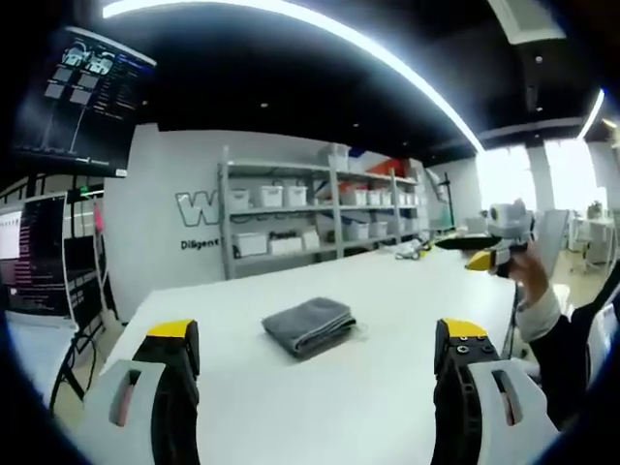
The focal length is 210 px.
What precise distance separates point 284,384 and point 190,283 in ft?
8.558

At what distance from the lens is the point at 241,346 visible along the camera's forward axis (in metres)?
0.417

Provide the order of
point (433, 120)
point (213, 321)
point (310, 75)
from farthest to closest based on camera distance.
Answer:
point (433, 120)
point (310, 75)
point (213, 321)

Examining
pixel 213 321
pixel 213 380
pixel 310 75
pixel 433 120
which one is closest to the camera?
pixel 213 380

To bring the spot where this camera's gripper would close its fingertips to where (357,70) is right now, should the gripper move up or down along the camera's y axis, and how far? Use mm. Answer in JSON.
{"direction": "up", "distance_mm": 2016}

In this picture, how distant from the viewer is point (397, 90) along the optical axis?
2263 mm

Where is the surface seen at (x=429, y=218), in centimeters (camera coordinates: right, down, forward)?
(324.6, -38.9, 510.8)

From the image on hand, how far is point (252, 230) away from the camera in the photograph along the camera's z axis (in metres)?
2.864

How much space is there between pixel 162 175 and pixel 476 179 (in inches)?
282.09

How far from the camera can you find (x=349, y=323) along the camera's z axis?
0.438 m

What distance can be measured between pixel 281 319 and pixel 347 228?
3.098m

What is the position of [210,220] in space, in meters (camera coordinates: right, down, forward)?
(-1.381, -0.161, 2.520)

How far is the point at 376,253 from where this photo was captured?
1633 millimetres

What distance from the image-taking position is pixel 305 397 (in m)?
0.249

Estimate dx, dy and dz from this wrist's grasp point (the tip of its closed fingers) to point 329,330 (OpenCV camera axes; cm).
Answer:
(3.7, 16.0, 28.1)

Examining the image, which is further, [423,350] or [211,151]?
[211,151]

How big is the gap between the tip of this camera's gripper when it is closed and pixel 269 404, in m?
0.252

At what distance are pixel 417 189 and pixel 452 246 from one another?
5.116 meters

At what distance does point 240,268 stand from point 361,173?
93.61 inches

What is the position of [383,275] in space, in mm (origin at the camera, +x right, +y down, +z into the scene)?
(336, 209, 941)

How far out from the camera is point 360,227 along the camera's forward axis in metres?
3.304

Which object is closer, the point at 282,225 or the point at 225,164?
the point at 225,164

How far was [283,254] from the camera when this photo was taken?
2.595 meters

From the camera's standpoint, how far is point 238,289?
93.3 centimetres

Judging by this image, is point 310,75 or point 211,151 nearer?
point 310,75

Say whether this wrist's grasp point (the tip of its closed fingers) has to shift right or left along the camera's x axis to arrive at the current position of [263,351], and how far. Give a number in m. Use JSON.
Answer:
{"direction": "left", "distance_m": 0.112}

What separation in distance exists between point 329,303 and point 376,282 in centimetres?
40.2
